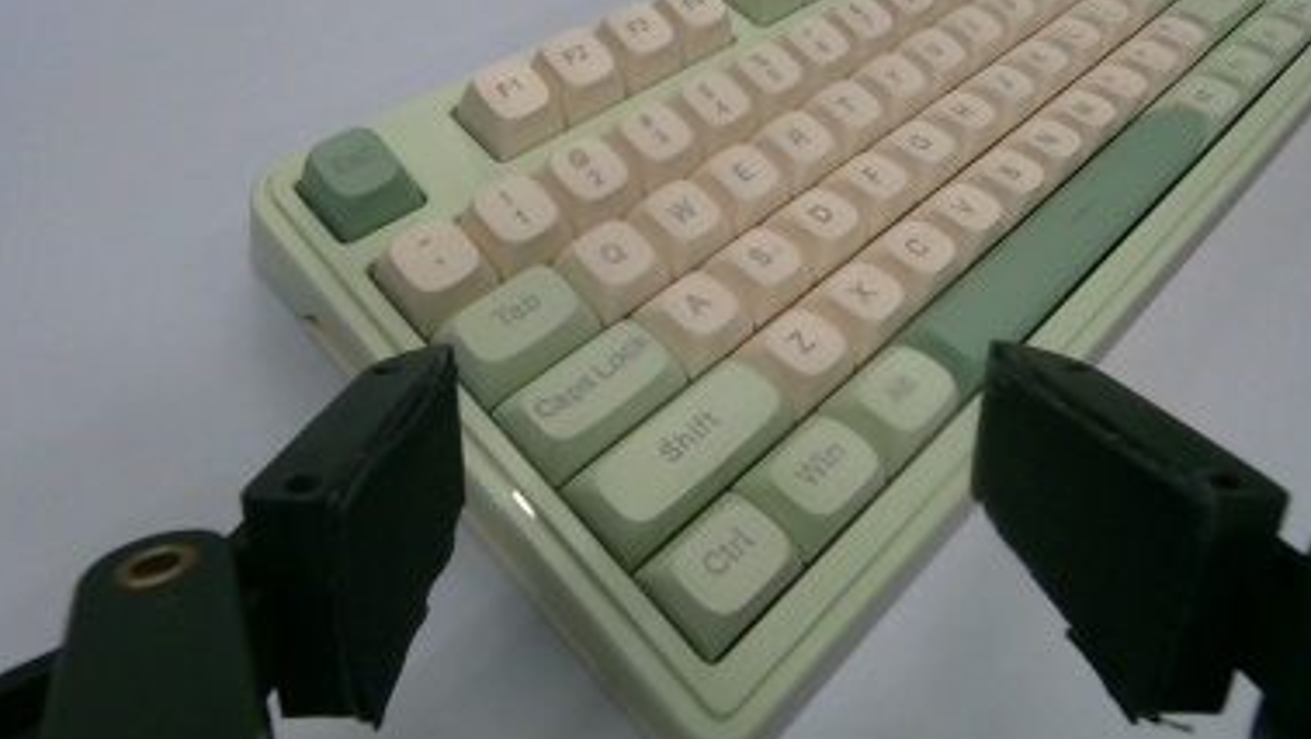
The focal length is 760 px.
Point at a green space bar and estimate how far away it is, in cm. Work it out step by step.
Pixel: (1007, 293)
Opposite edges: (1034, 214), (1088, 268)
Span in the image = √((1088 − 1034)² + (268 − 214)²) = 76 px
True span ≈ 1.7 cm
Depth = focal length × true span / span in the image = 760 × 1.7 / 76 = 17.0 cm
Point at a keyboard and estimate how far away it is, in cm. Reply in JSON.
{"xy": [872, 157], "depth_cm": 17.3}
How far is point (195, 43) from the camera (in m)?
0.222
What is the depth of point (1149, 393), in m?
0.178
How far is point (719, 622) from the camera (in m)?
0.114
